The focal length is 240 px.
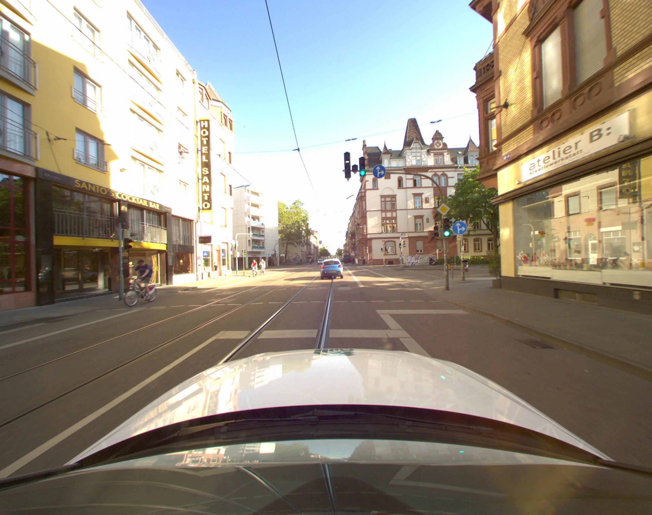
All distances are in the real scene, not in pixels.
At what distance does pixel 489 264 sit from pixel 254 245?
174 feet

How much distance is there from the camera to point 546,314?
5611 mm

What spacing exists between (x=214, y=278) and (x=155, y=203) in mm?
8297

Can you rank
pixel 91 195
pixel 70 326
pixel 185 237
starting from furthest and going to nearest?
pixel 185 237, pixel 91 195, pixel 70 326

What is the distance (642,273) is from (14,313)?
17401 millimetres

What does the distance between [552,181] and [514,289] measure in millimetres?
3701

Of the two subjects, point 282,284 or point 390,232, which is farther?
point 390,232

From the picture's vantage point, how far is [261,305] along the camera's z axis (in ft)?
26.9

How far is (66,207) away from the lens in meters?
10.8

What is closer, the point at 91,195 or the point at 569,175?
the point at 569,175

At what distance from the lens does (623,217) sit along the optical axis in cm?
588

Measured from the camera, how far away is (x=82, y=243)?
425 inches

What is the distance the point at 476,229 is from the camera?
4294 centimetres

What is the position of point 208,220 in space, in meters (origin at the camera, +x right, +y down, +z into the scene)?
(-11.37, -3.28, 22.76)

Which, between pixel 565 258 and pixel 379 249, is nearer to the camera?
pixel 565 258

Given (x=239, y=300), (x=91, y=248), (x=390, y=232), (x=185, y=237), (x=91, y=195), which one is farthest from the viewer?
(x=390, y=232)

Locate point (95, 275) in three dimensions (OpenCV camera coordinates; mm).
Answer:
(-15927, 1297, 16519)

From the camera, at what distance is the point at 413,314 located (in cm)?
668

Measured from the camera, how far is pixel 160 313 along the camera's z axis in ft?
25.4

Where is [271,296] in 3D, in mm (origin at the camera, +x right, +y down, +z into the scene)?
(-2503, 1691, 10343)

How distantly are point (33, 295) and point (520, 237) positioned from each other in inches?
711

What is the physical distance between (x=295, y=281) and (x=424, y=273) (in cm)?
1143

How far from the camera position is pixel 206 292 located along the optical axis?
12709 mm
